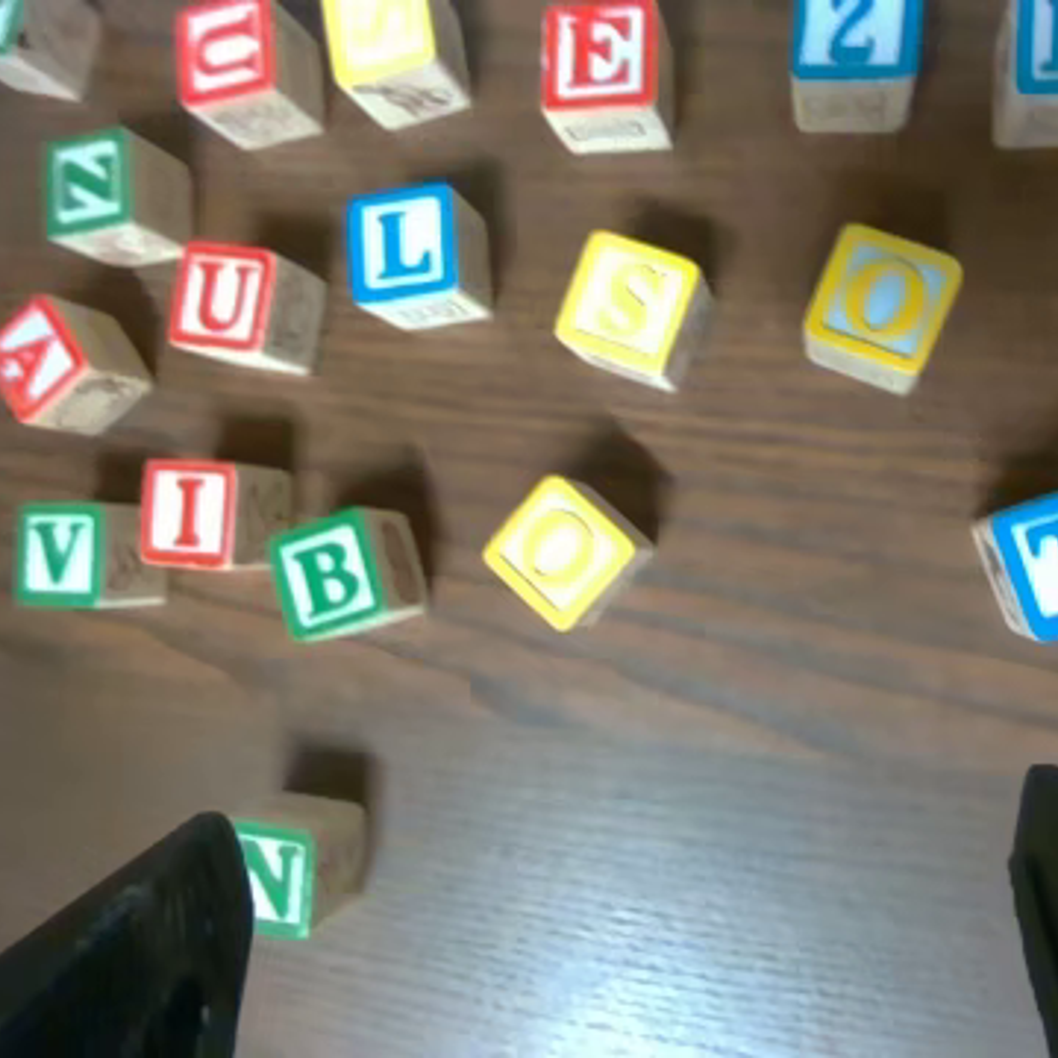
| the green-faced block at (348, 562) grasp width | 3.9 cm. |
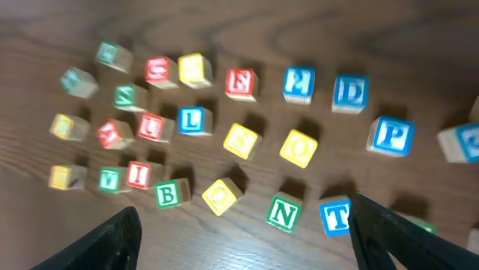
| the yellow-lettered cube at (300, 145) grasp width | 3.0 cm. |
